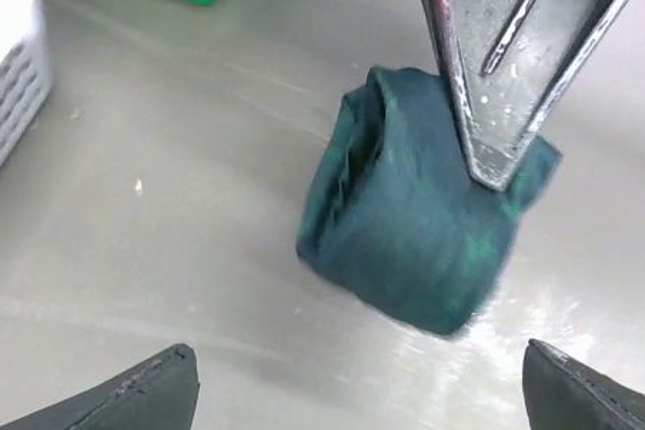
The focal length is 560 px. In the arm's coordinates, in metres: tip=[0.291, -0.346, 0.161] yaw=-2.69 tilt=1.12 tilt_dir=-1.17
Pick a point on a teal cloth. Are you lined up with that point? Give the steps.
Teal cloth: pixel (398, 229)
Where the gripper would land if lowered vertically: (331, 390)
Offset right in the image ≈ 0.013 m
Offset up in the image ≈ 0.039 m
Image right, in the arm's axes = (cos(yaw), sin(yaw)) = (cos(-2.69), sin(-2.69)) = (-0.900, -0.436)
Image up, in the arm's axes = (-sin(yaw), cos(yaw)) = (0.436, -0.900)
Move = offset right · image right + offset up · image up = 0.013 · (-0.900, -0.436) + 0.039 · (0.436, -0.900) = (0.005, -0.041) m
Goal = tip + move = (0.291, -0.346) + (0.005, -0.041) = (0.296, -0.387) m
Length of the move = √(0.005² + (-0.041)²) = 0.041 m
Lined up (within 0.02 m)? 0.041 ≥ 0.02, so no
